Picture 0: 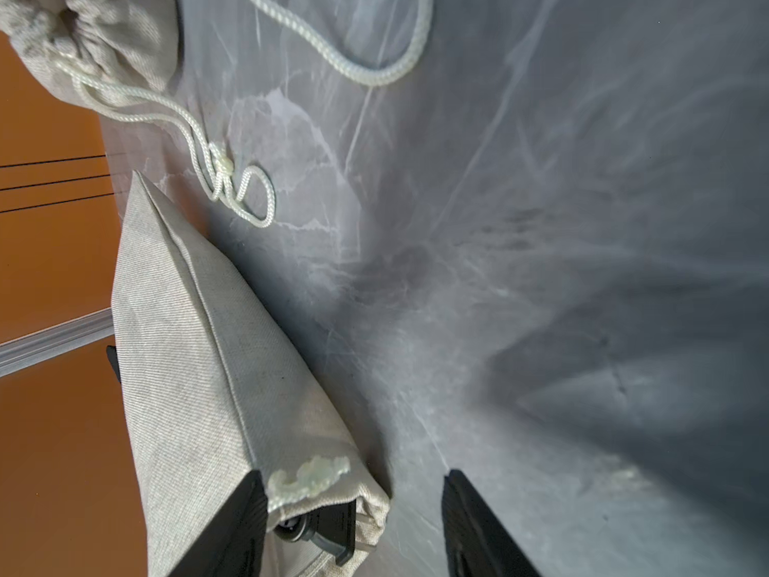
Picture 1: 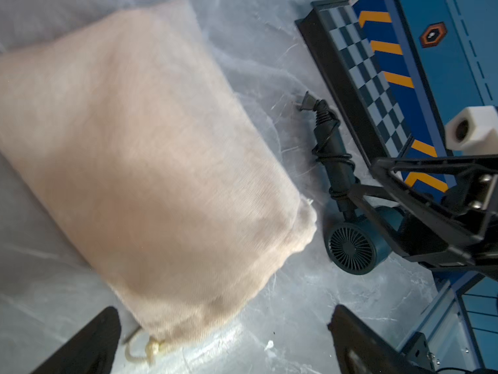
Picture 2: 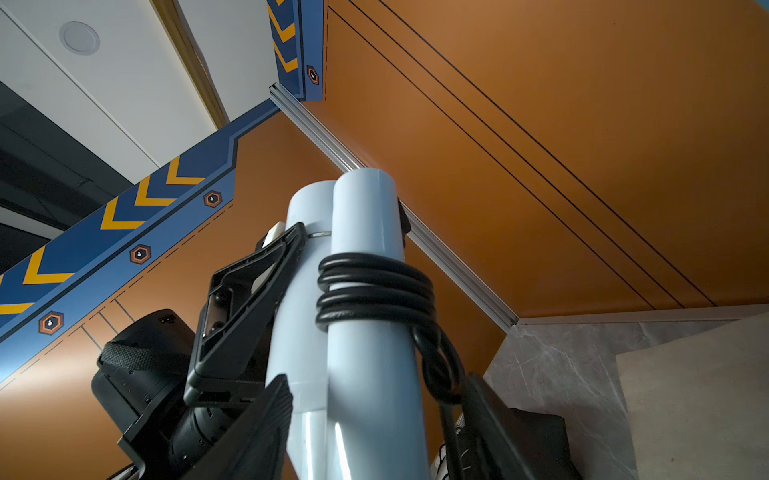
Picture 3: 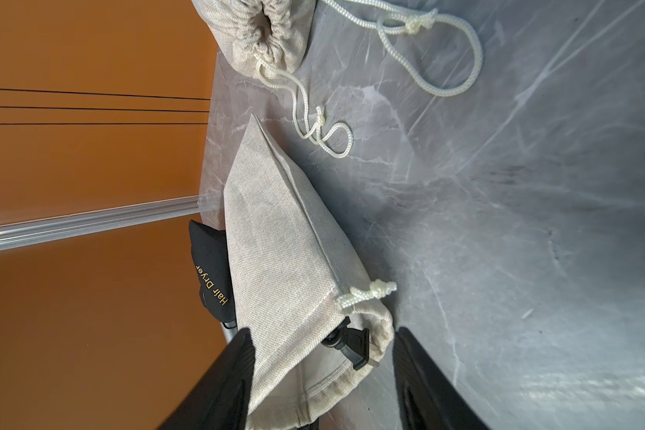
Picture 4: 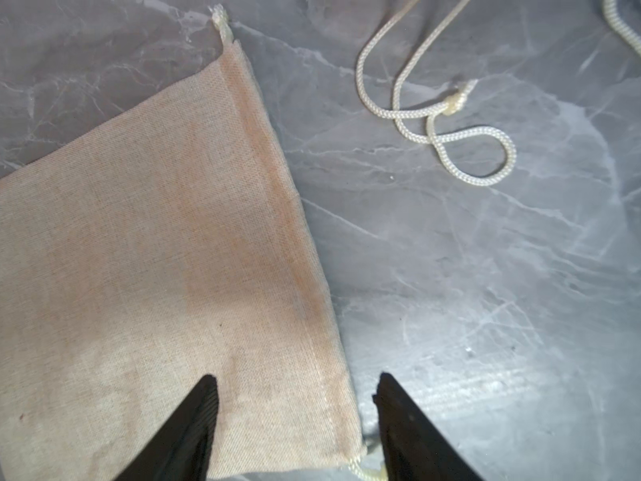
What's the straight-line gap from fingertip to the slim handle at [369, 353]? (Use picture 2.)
about 17 mm

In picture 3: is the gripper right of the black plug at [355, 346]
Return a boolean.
false

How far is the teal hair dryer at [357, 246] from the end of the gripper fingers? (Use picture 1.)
about 254 mm

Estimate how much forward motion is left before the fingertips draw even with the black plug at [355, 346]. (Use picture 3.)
about 70 mm

